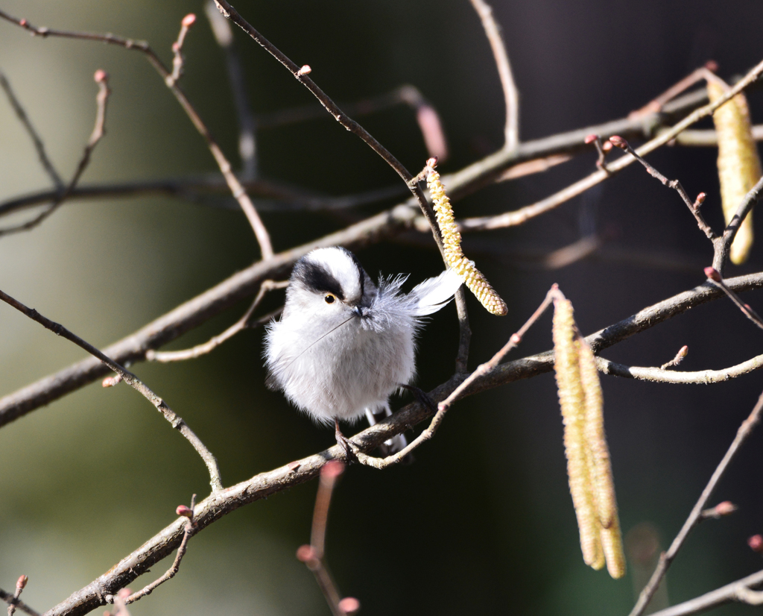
Tell me the distance from the viewpoint to the thin twig at column 460, row 390. Measure in inches. No need to be exact.
Answer:
8
